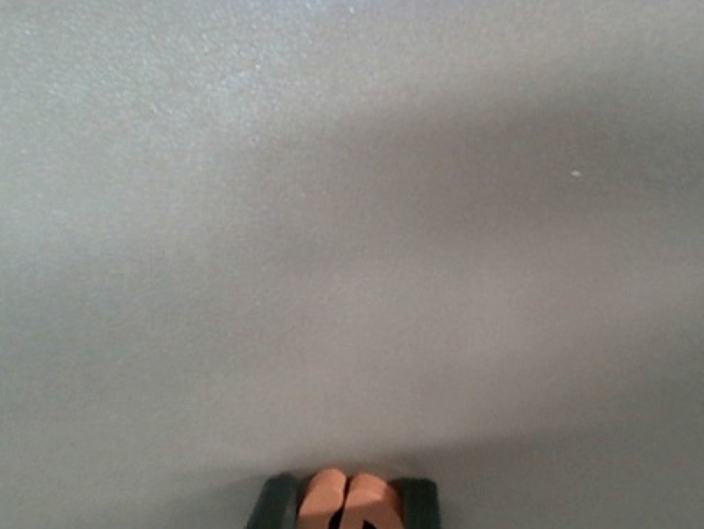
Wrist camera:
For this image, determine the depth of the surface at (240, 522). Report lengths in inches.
About 6.4 in

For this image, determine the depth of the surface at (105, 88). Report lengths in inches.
About 5.7 in

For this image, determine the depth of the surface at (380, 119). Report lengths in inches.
About 5.4 in

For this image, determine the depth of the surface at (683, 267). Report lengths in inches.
About 5.4 in

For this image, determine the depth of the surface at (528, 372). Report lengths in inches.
About 5.7 in

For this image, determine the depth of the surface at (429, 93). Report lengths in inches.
About 5.3 in

